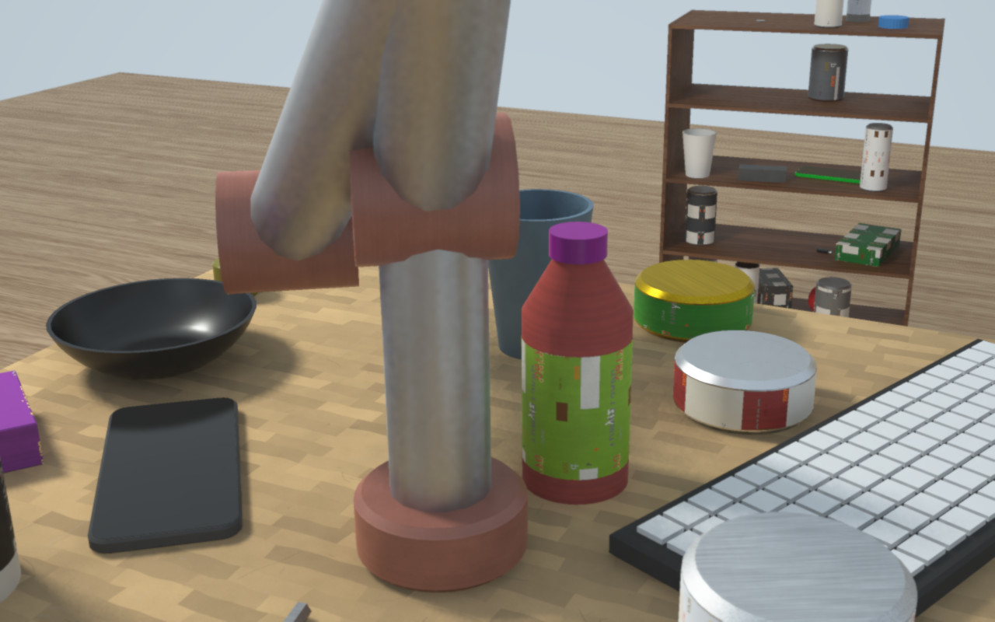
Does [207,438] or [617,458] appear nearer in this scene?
[617,458]

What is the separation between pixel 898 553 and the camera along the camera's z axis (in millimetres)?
561

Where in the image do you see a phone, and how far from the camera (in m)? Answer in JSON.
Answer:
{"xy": [168, 476], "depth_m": 0.656}

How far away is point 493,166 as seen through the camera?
1.661ft

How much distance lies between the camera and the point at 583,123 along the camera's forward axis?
5.332 metres

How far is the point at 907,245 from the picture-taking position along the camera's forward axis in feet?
8.721

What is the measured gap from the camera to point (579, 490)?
2.087ft

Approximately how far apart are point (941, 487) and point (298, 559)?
0.328 meters

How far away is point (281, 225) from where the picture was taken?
586 millimetres

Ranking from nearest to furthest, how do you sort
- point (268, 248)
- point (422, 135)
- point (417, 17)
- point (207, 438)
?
point (417, 17), point (422, 135), point (268, 248), point (207, 438)

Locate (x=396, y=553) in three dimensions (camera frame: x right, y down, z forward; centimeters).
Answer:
(-4.7, 11.2, 55.9)

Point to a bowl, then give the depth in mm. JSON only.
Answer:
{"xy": [151, 326], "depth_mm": 859}

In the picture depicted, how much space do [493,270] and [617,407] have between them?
0.667 feet

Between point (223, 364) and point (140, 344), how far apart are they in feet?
0.227

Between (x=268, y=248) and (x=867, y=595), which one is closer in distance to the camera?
(x=867, y=595)

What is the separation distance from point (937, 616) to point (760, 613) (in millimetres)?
220

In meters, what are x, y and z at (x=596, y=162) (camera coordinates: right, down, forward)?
(0.385, -0.575, 4.681)

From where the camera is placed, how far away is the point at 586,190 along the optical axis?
169.80 inches

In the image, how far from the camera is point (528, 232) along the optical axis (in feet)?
2.533
